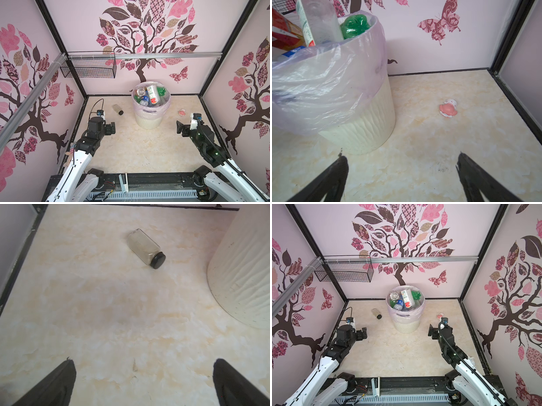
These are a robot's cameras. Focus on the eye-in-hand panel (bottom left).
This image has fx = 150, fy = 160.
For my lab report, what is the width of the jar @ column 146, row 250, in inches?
Looks like 2.0 inches.

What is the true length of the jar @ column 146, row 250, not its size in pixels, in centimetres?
I'd say 11.4 centimetres.

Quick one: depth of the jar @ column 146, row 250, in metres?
Roughly 0.360 metres from the viewpoint.

